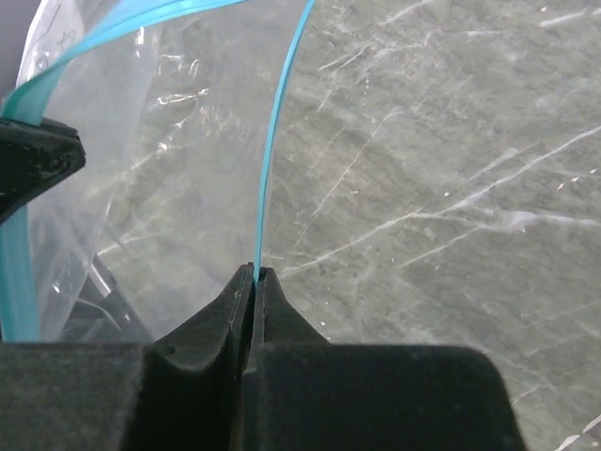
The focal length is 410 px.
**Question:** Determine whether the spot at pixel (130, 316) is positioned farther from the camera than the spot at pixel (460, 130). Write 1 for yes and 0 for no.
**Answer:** 1

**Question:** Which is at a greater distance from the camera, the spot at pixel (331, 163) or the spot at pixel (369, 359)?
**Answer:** the spot at pixel (331, 163)

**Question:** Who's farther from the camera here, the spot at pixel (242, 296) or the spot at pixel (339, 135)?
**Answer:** the spot at pixel (339, 135)

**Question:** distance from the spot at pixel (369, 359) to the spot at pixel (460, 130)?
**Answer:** approx. 28.4 centimetres

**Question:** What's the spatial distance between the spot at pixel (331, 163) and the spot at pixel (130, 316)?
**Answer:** approx. 21.5 centimetres

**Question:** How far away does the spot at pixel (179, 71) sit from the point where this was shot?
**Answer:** approx. 35.2 centimetres

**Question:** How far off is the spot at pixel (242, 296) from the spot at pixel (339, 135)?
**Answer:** approx. 22.3 centimetres

